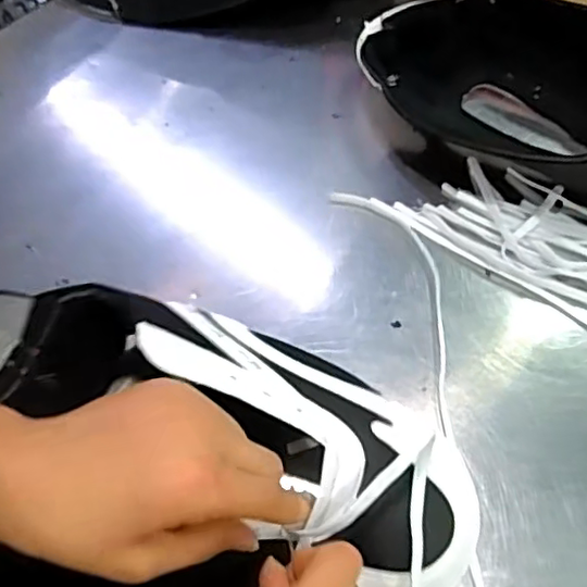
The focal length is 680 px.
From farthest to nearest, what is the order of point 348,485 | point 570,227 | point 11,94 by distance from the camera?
point 11,94 > point 570,227 > point 348,485

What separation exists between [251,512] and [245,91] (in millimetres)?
356

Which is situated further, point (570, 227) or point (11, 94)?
point (11, 94)

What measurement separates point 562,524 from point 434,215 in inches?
8.61

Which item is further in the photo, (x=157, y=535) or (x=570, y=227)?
(x=570, y=227)

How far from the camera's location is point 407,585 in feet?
1.042

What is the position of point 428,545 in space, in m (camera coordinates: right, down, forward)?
(0.067, 0.124, 0.318)

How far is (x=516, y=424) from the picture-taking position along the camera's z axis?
1.268 feet

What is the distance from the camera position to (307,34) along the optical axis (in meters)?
0.585

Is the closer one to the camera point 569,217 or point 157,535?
point 157,535

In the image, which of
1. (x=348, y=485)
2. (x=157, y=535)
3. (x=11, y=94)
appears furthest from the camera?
(x=11, y=94)

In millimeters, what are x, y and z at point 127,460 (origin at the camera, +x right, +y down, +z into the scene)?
(-64, 67, 270)

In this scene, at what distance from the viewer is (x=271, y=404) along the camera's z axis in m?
0.335

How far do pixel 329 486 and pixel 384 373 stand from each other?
105mm

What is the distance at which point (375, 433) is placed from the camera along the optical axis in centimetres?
34.7

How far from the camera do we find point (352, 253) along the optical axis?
462 mm

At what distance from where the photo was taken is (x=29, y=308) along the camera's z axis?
360mm

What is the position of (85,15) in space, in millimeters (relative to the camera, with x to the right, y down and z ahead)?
(-170, -228, 608)

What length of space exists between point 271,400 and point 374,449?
5.8 centimetres

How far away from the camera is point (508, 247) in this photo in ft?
1.467

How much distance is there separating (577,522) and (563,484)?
0.073 feet

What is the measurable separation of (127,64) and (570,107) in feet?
1.137

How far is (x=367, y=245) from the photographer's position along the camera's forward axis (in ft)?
1.519
